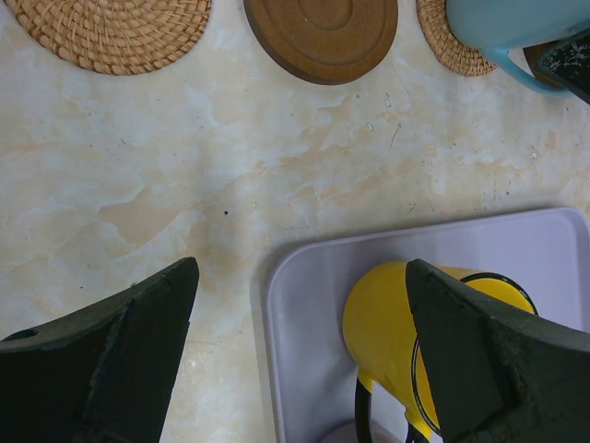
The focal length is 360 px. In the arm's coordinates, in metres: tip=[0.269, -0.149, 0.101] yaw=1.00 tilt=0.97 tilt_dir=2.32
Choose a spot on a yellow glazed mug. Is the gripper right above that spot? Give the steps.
Yellow glazed mug: at (378, 322)
Where the gripper would land: (258, 258)
Offset right in the picture ≈ 0.062 m
Offset up in the picture ≈ -0.036 m
Picture right, in the arm's axes = (cos(yaw), sin(yaw)) = (cos(1.00), sin(1.00)) = (0.540, 0.841)
Picture up, in the arm's axes = (-sin(yaw), cos(yaw)) = (-0.841, 0.540)
Move = offset right × picture right + offset up × picture up = 0.062 × (0.540, 0.841) + (-0.036) × (-0.841, 0.540) = (0.064, 0.033) m
Target = tip + move = (0.269, -0.149) + (0.064, 0.033) = (0.333, -0.116) m
Distance to move = √(0.064² + 0.033²) = 0.072 m
Lined up (within 0.02 m)? 0.072 ≥ 0.02, so no
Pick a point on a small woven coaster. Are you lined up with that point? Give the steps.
Small woven coaster: at (117, 37)
Where the gripper would land: (258, 258)
Offset right in the picture ≈ -0.084 m
Offset up in the picture ≈ 0.125 m
Picture right, in the arm's axes = (cos(yaw), sin(yaw)) = (cos(1.00), sin(1.00)) = (0.540, 0.841)
Picture up, in the arm's axes = (-sin(yaw), cos(yaw)) = (-0.841, 0.540)
Move = offset right × picture right + offset up × picture up = -0.084 × (0.540, 0.841) + 0.125 × (-0.841, 0.540) = (-0.150, -0.003) m
Target = tip + move = (0.269, -0.149) + (-0.150, -0.003) = (0.119, -0.152) m
Distance to move = √((-0.150)² + (-0.003)²) = 0.150 m
Lined up (within 0.02 m)? 0.150 ≥ 0.02, so no
